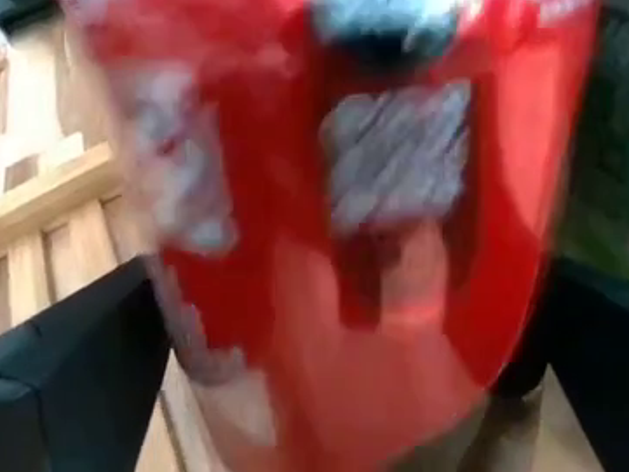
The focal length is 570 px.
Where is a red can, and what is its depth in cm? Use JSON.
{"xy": [340, 11], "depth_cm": 5.6}
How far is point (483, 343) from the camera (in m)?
0.08
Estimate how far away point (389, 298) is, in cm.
7.0
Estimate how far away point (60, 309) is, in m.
0.08
